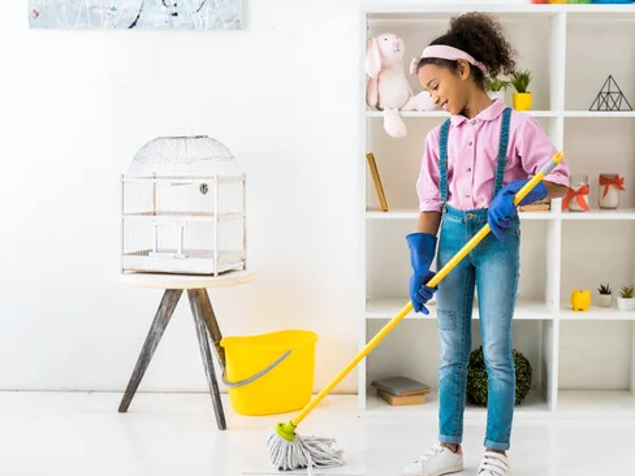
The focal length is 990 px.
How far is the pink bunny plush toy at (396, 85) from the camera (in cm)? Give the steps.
Opposite edges: (365, 52), (406, 134)
Real size ≈ 32.7 cm
Apparent size = √((406 − 365)² + (134 − 52)²) = 92 px
Distance from the camera = focal length × real size ÷ apparent size = 990 × 32.7 ÷ 92 = 351.9 cm
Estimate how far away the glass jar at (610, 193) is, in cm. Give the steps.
Opposite edges: (611, 173), (611, 209)
Real size ≈ 13.4 cm
Apparent size = 209 − 173 = 36 px
Distance from the camera = focal length × real size ÷ apparent size = 990 × 13.4 ÷ 36 = 368.5 cm
